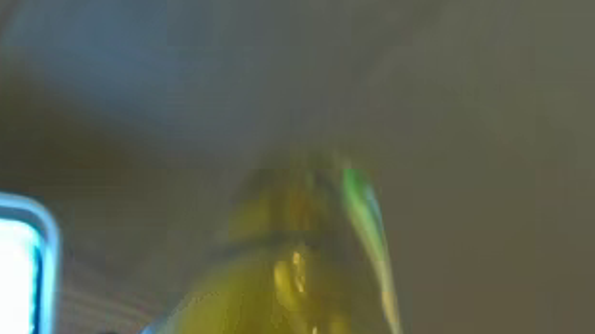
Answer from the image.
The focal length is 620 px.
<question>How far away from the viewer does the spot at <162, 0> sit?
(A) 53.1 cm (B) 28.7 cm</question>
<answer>B</answer>
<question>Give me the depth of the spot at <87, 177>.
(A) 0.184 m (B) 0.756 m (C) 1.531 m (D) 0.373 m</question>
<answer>D</answer>
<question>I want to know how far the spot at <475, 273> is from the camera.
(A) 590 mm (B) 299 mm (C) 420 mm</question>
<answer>C</answer>
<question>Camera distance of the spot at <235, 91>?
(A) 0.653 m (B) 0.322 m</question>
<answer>B</answer>
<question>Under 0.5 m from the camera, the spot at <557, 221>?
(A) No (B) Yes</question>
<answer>B</answer>
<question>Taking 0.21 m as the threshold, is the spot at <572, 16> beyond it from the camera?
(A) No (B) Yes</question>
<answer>B</answer>
